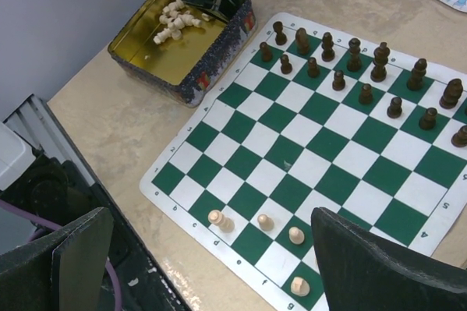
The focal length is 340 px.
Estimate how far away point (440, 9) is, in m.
0.416
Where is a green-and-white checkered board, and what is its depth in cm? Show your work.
Position in the image: (282, 150)
Endpoints: (237, 274), (414, 57)
Size in the image = √((414 − 237)² + (274 − 57)²) = 280 px
Physical size ≈ 33.4 cm
Distance from the camera = focal length × physical size ÷ size in the image = 340 × 33.4 ÷ 280 = 40.6 cm
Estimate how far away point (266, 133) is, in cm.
43.4
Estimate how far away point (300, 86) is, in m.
0.443
